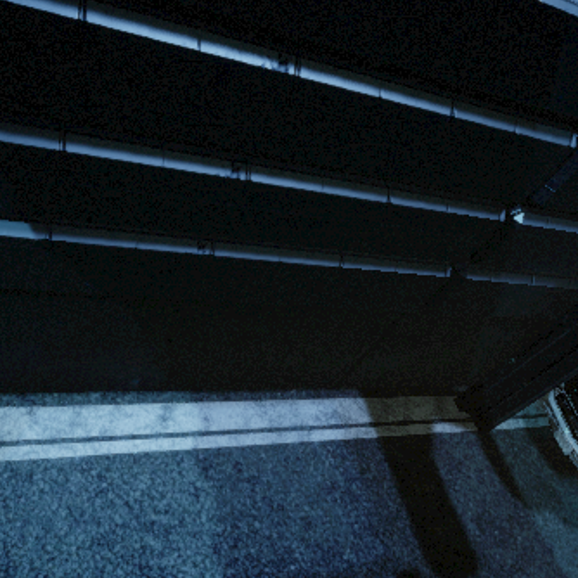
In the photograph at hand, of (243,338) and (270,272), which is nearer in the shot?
(270,272)

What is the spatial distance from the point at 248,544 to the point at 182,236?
4.02m

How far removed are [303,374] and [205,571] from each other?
314 centimetres

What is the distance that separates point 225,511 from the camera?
22.4ft

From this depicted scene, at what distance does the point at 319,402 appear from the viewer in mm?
8716

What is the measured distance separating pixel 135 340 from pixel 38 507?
220 cm

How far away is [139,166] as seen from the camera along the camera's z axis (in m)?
4.30

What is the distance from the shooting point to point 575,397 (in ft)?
30.0

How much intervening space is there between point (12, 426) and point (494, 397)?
24.8 feet

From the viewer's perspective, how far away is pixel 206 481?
22.9 feet

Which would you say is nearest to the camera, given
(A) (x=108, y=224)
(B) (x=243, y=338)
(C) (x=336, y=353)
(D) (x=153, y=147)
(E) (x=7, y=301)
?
(D) (x=153, y=147)

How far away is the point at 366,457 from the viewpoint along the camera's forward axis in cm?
840

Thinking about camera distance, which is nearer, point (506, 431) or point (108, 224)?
point (108, 224)

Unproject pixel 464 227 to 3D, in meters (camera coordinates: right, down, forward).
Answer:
(1.83, -0.62, 6.16)

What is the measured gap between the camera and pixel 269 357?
24.9ft

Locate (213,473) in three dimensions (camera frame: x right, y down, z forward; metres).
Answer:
(-1.01, 2.47, 7.12)

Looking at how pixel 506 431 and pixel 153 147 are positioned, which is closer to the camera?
pixel 153 147

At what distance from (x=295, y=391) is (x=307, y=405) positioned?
29 cm

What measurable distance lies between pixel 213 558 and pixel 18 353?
3.34m

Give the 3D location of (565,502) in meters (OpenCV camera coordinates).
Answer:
(4.66, 3.68, 9.62)

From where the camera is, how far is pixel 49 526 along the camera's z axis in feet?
19.0

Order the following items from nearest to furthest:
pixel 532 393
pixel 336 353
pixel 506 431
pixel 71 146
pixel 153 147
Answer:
pixel 71 146 < pixel 153 147 < pixel 336 353 < pixel 532 393 < pixel 506 431

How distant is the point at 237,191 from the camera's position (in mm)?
4803
